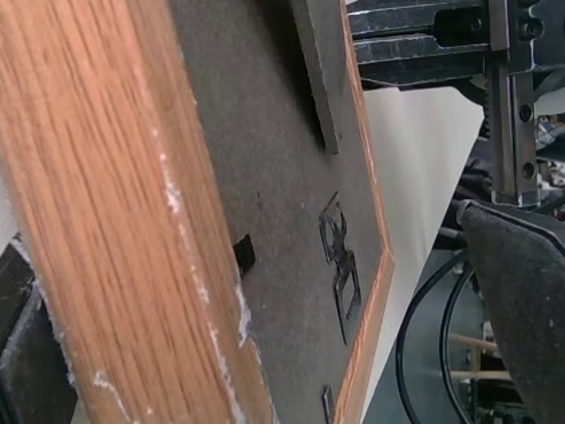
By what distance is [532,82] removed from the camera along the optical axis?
0.18m

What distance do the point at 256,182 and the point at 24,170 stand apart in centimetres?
4.1

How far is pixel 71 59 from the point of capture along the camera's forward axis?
5.9cm

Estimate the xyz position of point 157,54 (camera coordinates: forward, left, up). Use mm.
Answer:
(62, 15, 19)

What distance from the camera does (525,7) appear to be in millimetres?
167

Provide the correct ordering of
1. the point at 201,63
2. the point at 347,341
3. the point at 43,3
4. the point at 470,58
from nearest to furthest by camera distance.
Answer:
the point at 43,3 → the point at 201,63 → the point at 347,341 → the point at 470,58

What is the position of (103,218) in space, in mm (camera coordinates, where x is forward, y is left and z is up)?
(63, 22, -1)

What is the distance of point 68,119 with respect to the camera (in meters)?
0.06

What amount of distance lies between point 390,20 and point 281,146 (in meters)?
0.09

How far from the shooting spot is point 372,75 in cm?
17.3

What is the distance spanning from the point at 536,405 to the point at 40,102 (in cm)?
8.2

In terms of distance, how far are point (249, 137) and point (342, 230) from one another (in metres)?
0.06

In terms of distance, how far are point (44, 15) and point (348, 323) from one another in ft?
0.36

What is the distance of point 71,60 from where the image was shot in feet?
0.20

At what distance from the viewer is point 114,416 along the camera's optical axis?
70 millimetres

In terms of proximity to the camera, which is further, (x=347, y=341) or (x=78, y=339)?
(x=347, y=341)

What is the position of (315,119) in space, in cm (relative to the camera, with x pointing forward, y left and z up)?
(12.7, -0.8, 2.2)

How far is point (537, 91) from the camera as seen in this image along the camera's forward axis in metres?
0.19

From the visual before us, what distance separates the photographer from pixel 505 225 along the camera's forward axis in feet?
0.31

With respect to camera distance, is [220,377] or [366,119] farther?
[366,119]

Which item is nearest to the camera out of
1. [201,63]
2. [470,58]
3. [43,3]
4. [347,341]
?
[43,3]

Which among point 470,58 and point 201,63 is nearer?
point 201,63
